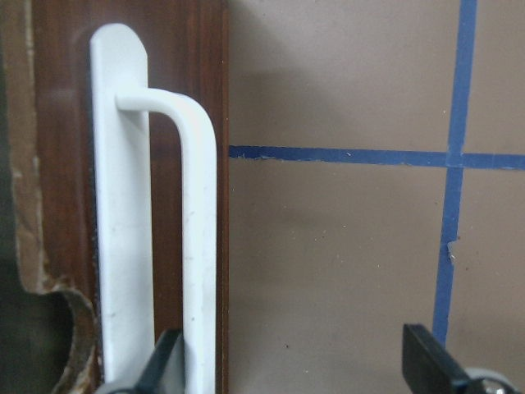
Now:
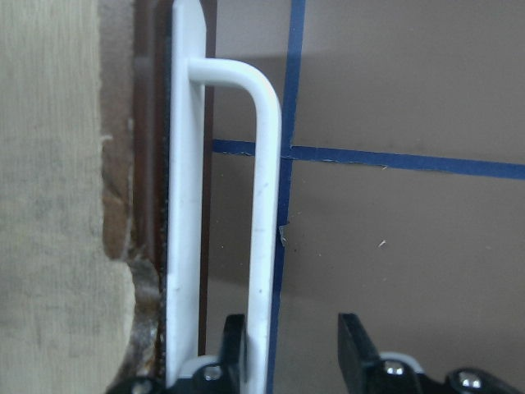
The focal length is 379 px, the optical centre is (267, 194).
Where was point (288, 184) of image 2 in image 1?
[458, 196]
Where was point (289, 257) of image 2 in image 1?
[460, 276]
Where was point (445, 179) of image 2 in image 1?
out of view
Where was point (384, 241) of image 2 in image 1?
out of view
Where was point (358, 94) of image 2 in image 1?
out of view
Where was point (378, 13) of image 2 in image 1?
out of view
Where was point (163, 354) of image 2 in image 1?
moved
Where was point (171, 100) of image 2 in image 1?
moved
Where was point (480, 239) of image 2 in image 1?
out of view
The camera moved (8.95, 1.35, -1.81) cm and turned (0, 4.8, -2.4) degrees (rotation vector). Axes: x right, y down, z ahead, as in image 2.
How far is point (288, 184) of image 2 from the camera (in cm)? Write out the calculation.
In image 1: (458, 196)
Lens distortion: small
With the camera's turn undone = (458, 196) rotated by (0, -4.8, 2.4) degrees = (419, 203)
Disparity in x = 419 − 288 = 131 px
Pixels from centre = 419 − 267 = 152 px
Depth = (focal length × move right − pixels from centre × move ahead) / disparity = (379 × 8.95 − 152 × (-1.81)) / 131 = (3392.05 − (-275.12)) / 131 = 3667.17 / 131 = 28.0 cm
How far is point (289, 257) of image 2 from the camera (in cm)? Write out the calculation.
In image 1: (460, 276)
Lens distortion: small
With the camera's turn undone = (460, 276) rotated by (0, -4.8, 2.4) degrees = (418, 280)
Disparity in x = 418 − 289 = 129 px
Pixels from centre = 418 − 267 = 151 px
Depth = (focal length × move right − pixels from centre × move ahead) / disparity = (379 × 8.95 − 151 × (-1.81)) / 129 = (3392.05 − (-273.31)) / 129 = 3665.36 / 129 = 28.4 cm
